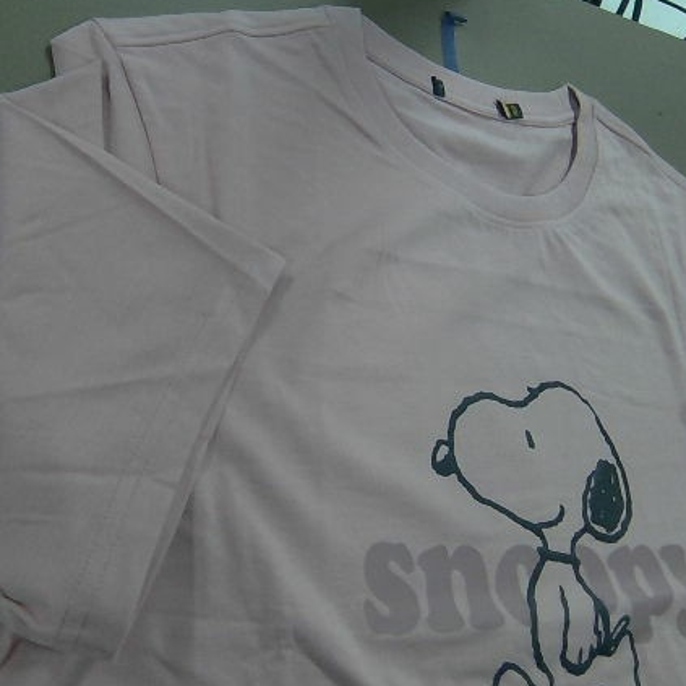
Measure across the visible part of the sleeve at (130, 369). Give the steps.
Actual size ≈ 18.3 cm
Edge pixels: (117, 648), (140, 169)
Apparent size = √((140 - 117)² + (648 - 169)²) = 480 px
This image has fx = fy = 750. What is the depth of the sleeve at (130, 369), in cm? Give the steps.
Distance from the camera = focal length · actual size / apparent size = 750 · 18.3 / 480 = 28.6 cm
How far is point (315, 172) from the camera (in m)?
0.355
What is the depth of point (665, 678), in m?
0.350
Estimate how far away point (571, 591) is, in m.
0.342
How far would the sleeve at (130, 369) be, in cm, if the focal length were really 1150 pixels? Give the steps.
Distance from the camera = focal length · actual size / apparent size = 1150 · 18.3 / 480 = 43.8 cm
